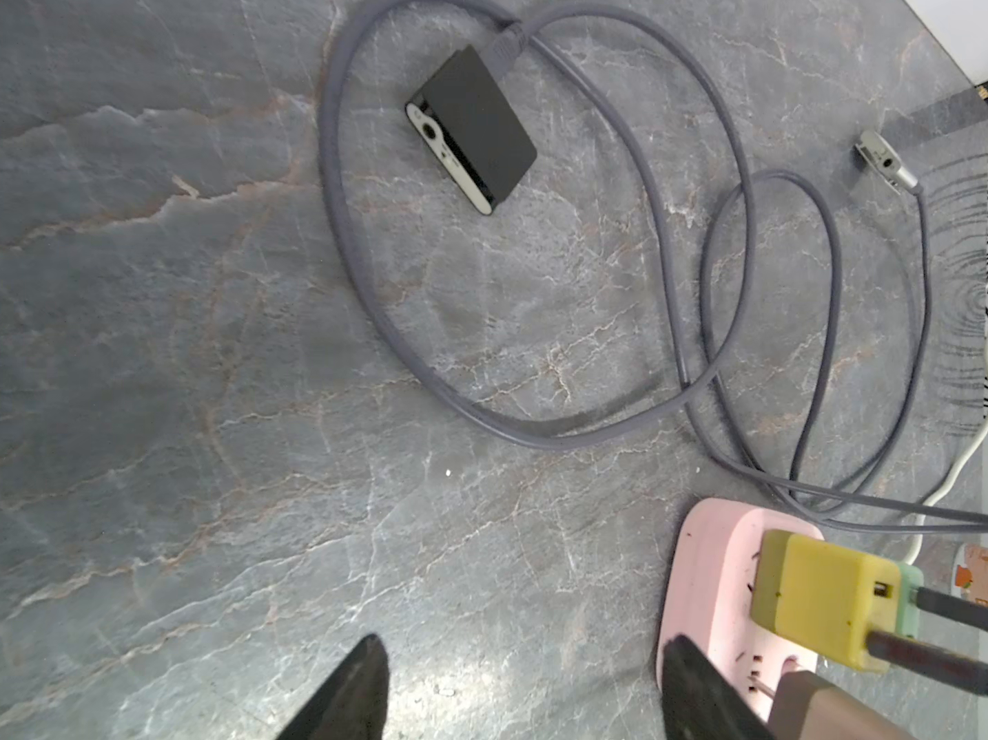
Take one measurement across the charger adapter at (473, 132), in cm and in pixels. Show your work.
Actual span ≈ 3.1 cm
Opposite edges: (437, 158), (510, 106)
Span in the image = √((510 − 437)² + (158 − 106)²) = 90 px
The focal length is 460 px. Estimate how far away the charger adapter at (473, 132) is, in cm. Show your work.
Distance = focal length × actual span ÷ span in the image = 460 × 3.1 ÷ 90 = 15.8 cm
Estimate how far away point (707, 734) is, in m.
0.071
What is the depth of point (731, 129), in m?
0.229
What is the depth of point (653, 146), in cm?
21.8
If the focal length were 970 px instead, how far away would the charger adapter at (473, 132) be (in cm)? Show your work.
Distance = focal length × actual span ÷ span in the image = 970 × 3.1 ÷ 90 = 33.4 cm
